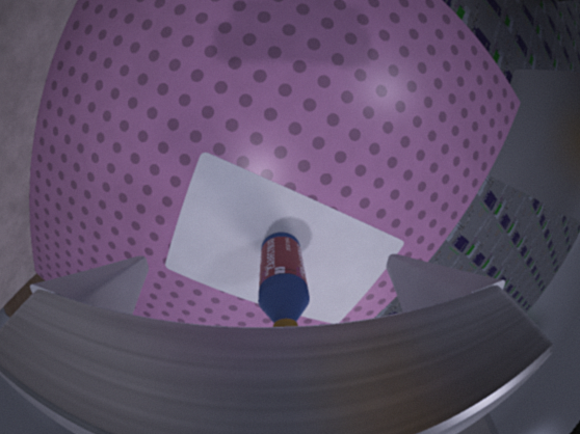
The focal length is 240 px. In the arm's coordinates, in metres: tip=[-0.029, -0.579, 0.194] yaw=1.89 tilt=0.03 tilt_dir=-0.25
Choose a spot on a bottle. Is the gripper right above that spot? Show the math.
Bottle: at (283, 279)
Where the gripper would land: (269, 148)
Error right in the image ≈ 0.017 m
Error up in the image ≈ -0.142 m
Image right, in the arm's axes = (cos(yaw), sin(yaw)) = (cos(1.89), sin(1.89)) = (-0.314, 0.949)
Image up, in the arm's axes = (-sin(yaw), cos(yaw)) = (-0.949, -0.314)
Move = error right · image right + error up · image up = 0.017 · (-0.314, 0.949) + (-0.142) · (-0.949, -0.314) = (0.129, 0.061) m
New position = tip + move = (-0.029, -0.579) + (0.129, 0.061) = (0.100, -0.518) m
Distance to move = √(0.129² + 0.061²) = 0.143 m
Lined up (within 0.02 m)? 0.143 ≥ 0.02, so no
